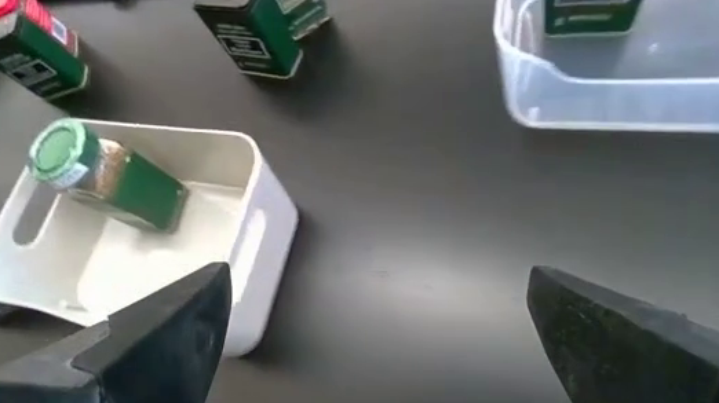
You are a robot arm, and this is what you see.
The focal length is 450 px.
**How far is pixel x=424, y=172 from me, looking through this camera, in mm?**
319

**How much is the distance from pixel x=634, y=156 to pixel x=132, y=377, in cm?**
30.4

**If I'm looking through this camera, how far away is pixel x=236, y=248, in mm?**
243

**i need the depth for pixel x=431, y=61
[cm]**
35.6

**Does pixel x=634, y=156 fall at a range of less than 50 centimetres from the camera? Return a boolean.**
true

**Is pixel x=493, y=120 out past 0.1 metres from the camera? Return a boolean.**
true

